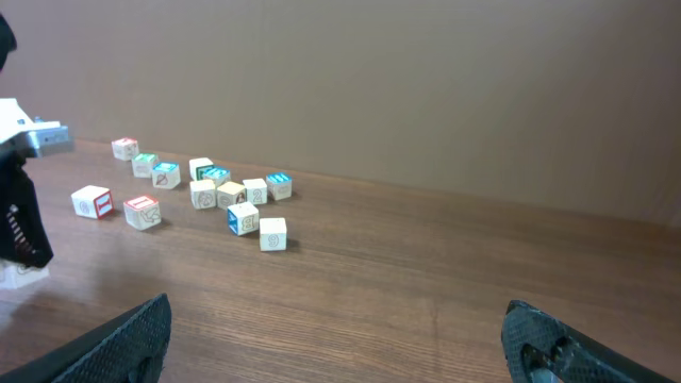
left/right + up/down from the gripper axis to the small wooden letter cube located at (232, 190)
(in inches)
5.9 inches to the left, 5.1 inches down
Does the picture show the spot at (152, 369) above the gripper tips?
no
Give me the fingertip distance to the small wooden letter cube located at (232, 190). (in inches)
16.3 inches
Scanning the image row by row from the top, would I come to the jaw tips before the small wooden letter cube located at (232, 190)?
no
